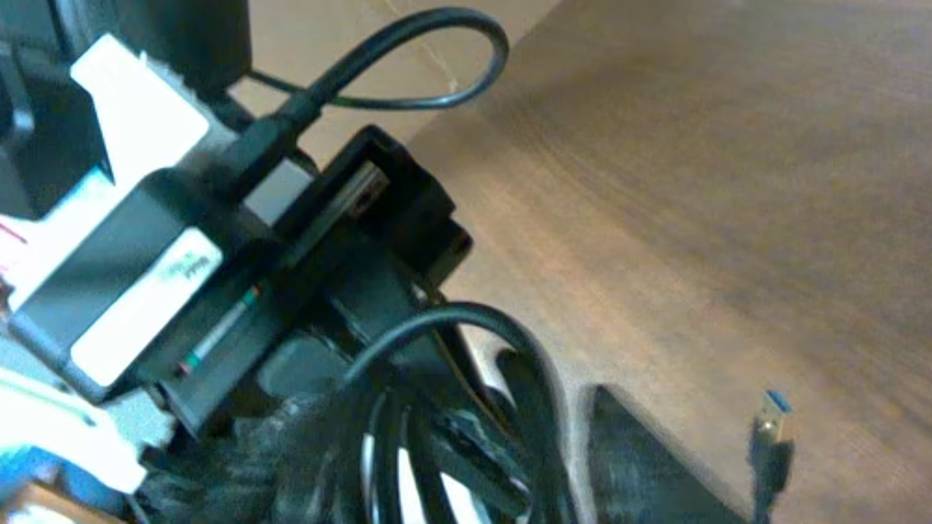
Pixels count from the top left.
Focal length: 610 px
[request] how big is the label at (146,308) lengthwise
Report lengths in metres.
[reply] 0.033 m or so.
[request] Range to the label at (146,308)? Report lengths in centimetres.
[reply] The label at (146,308) sits about 11.4 cm away.
